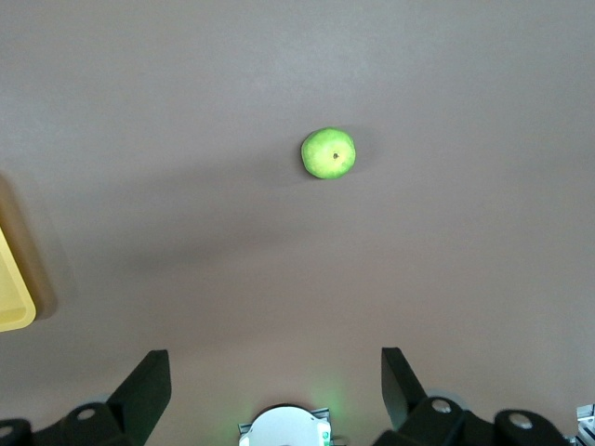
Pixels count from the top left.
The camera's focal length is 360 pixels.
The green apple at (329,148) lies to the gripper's right.
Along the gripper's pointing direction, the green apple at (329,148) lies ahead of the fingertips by 0.362 metres.
